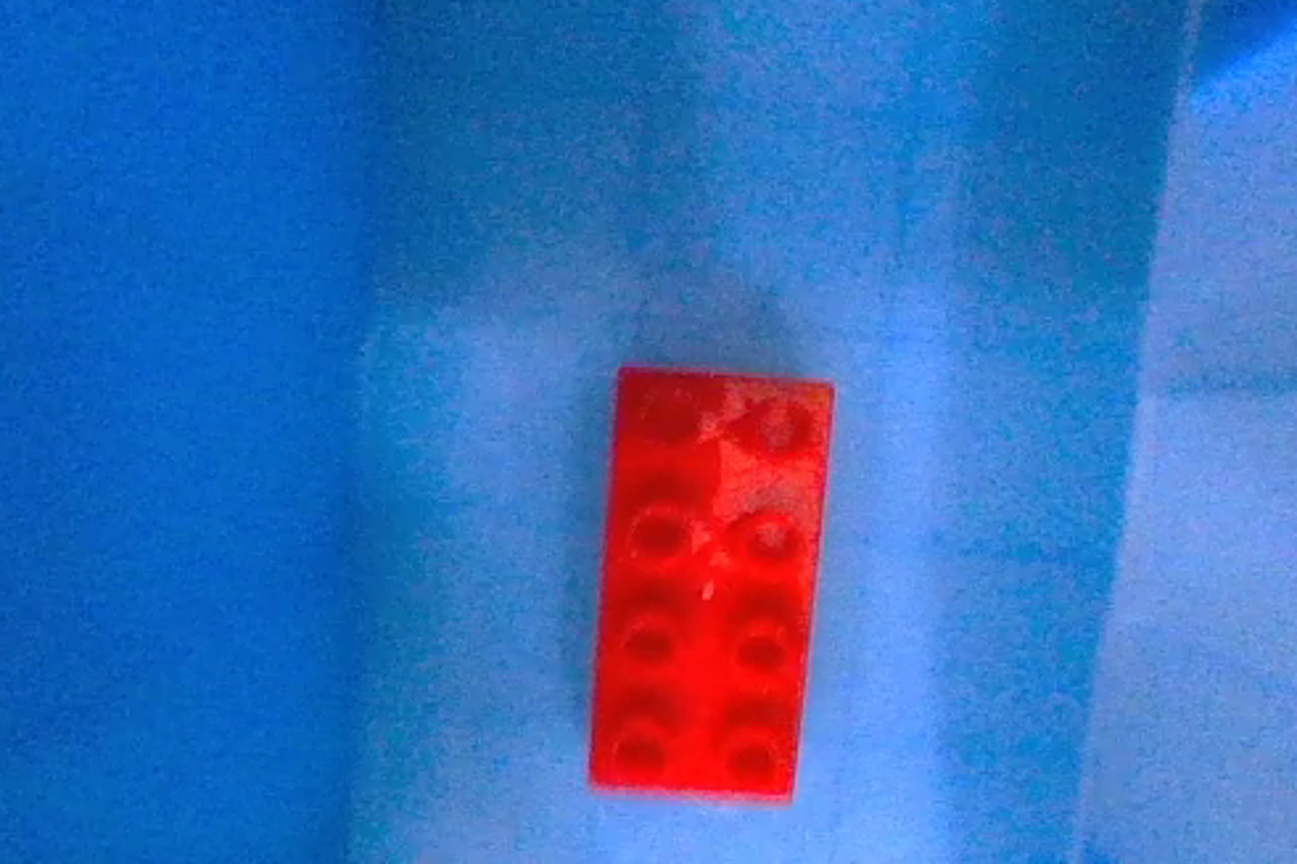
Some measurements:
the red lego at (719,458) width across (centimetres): 3.0
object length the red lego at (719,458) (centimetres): 6.2
